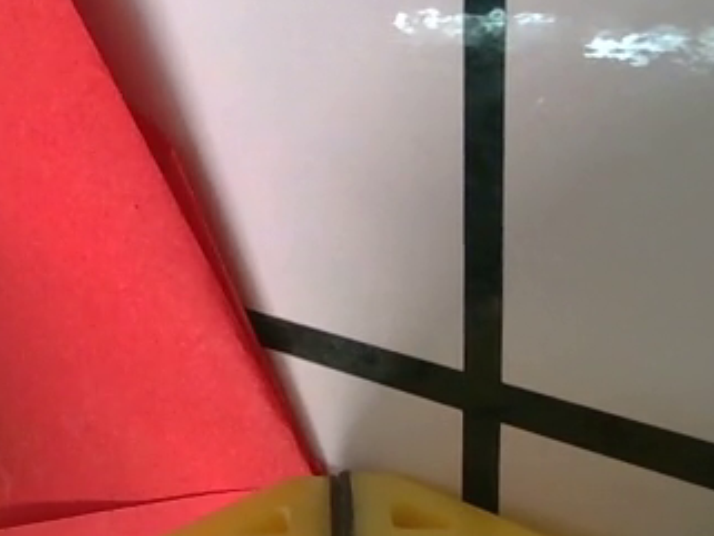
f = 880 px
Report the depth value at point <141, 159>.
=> Looks like 10 centimetres.
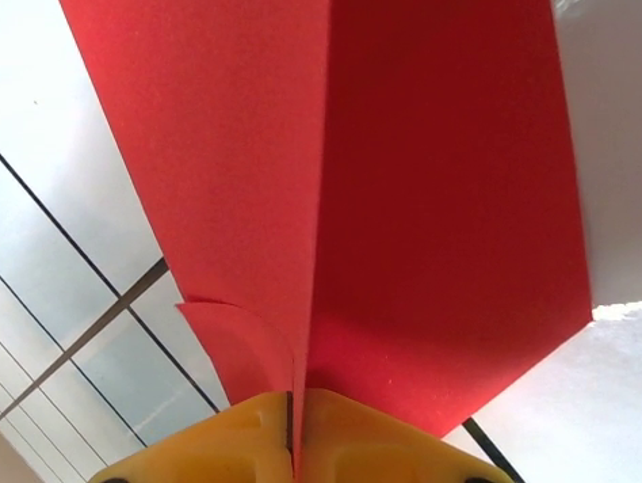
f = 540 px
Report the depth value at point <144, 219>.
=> Looks like 14 centimetres.
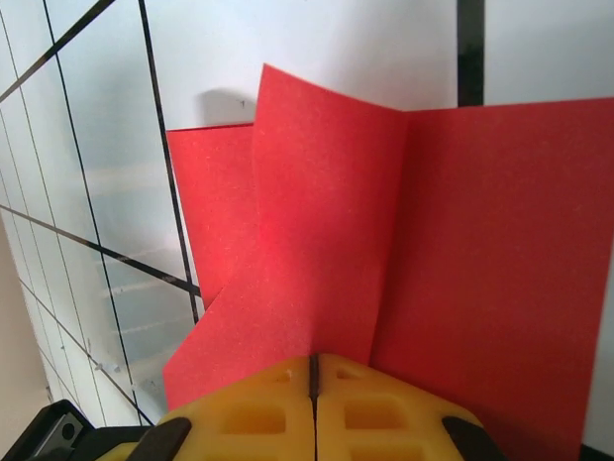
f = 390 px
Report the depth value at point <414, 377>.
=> Looks like 7 centimetres.
